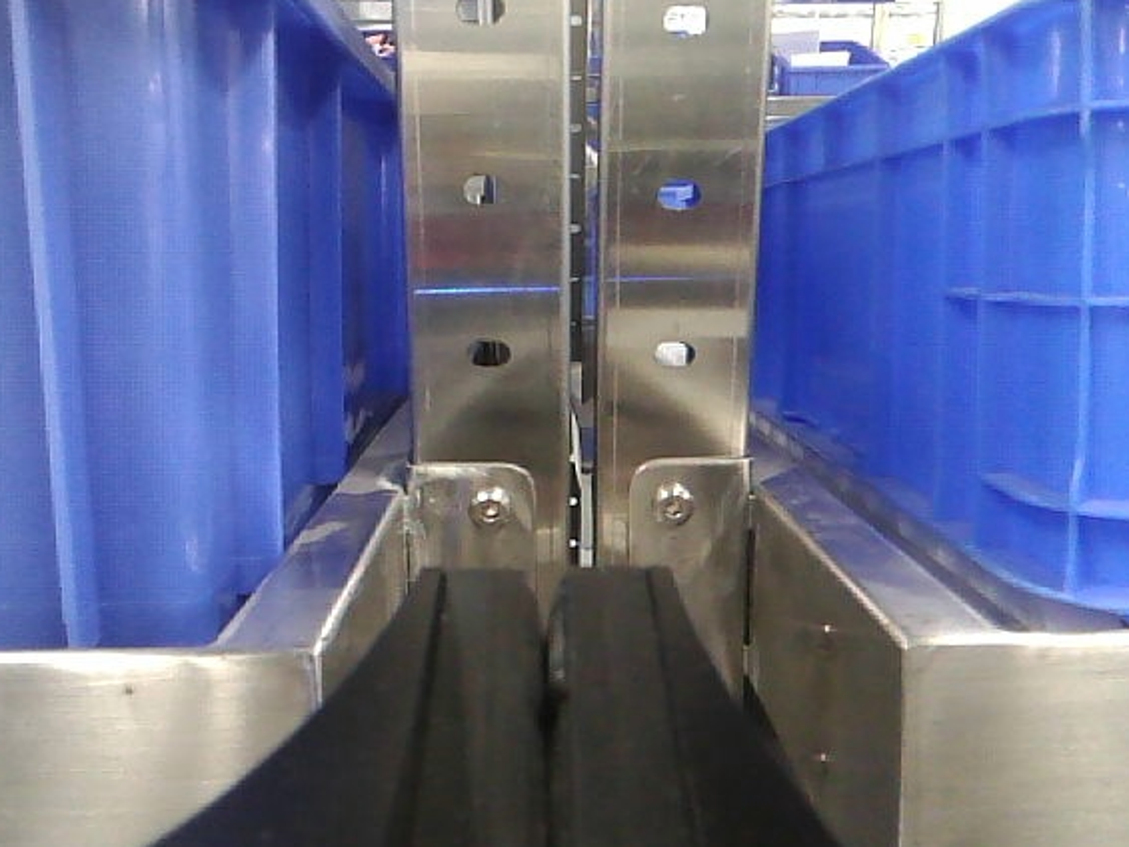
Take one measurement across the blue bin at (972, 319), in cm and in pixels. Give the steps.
Actual size ≈ 15.1 cm
Edges: (972, 30), (972, 552)
Size in the image = 552 − 30 = 522 px
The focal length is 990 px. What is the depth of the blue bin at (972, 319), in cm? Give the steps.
Distance from the camera = focal length × actual size ÷ size in the image = 990 × 15.1 ÷ 522 = 28.6 cm
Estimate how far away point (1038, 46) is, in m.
0.265
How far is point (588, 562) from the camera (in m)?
0.325
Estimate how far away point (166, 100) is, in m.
0.223
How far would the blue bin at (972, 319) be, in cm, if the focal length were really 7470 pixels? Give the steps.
Distance from the camera = focal length × actual size ÷ size in the image = 7470 × 15.1 ÷ 522 = 216.1 cm
